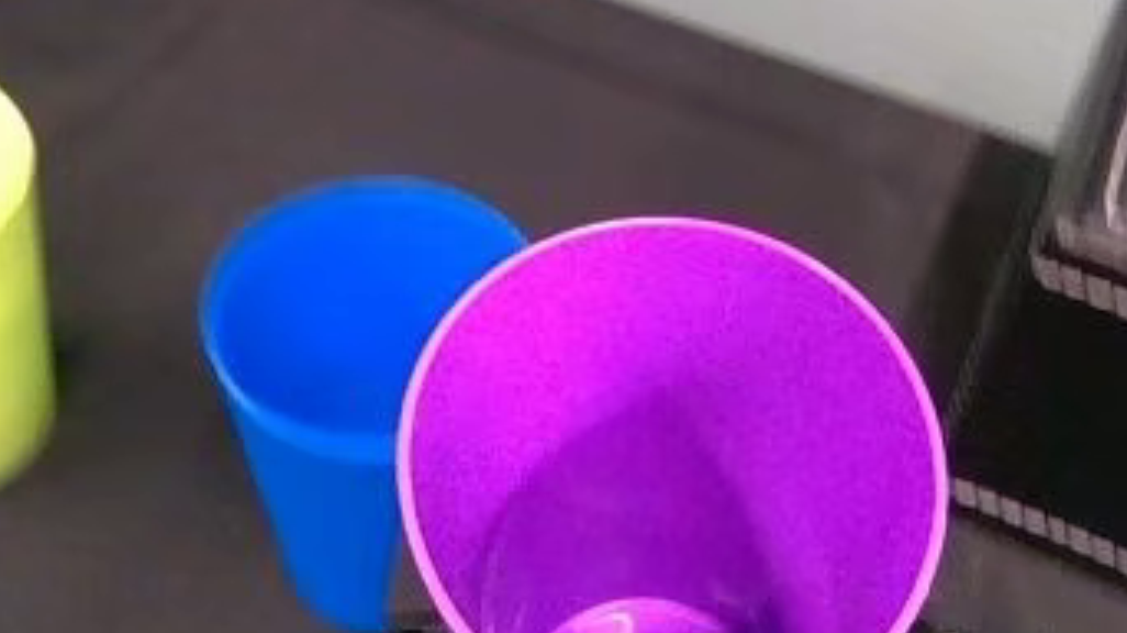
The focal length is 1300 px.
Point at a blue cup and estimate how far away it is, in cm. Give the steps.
Location: (331, 288)
Endpoints: (270, 517), (394, 180)
Size in the image = sqrt((394 - 270)^2 + (517 - 180)^2) = 359 px
Real size: about 6.9 cm
Depth = focal length * real size / size in the image = 1300 * 6.9 / 359 = 25.0 cm
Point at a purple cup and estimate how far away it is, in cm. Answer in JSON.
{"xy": [673, 482], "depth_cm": 18.4}
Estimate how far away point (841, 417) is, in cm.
16.5
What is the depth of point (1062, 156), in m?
0.291
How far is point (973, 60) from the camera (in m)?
0.704
